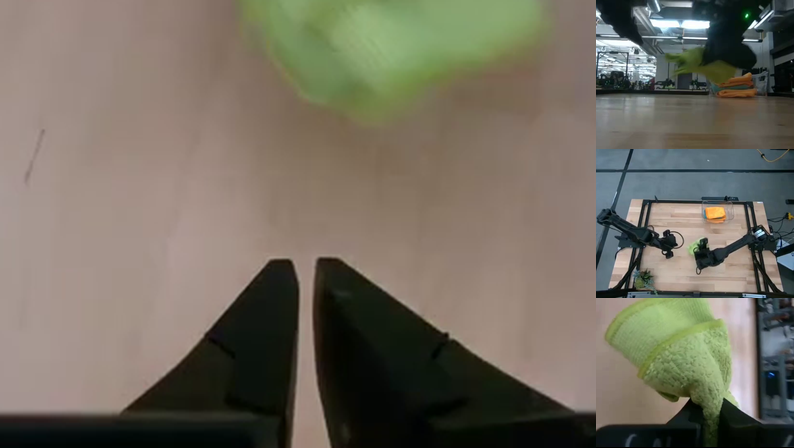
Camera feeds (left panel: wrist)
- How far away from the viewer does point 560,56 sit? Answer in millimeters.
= 297
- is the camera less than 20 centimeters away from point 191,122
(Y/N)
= N
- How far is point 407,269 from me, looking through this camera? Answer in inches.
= 10.1
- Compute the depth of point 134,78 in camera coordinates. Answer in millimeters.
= 268
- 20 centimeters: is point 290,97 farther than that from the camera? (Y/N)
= Y
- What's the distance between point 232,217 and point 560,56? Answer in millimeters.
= 172
